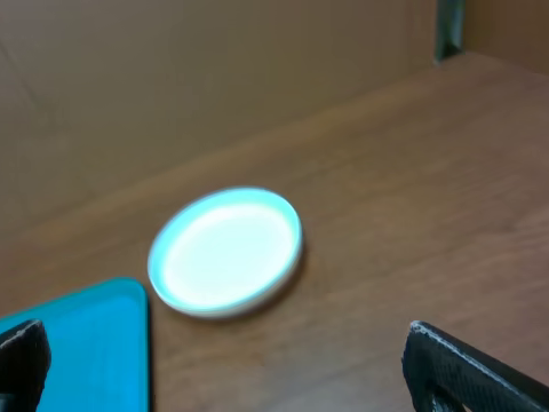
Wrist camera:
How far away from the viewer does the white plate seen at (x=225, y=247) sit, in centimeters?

Looks like 46.0 cm.

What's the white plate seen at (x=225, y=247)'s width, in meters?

I'd say 0.183 m.

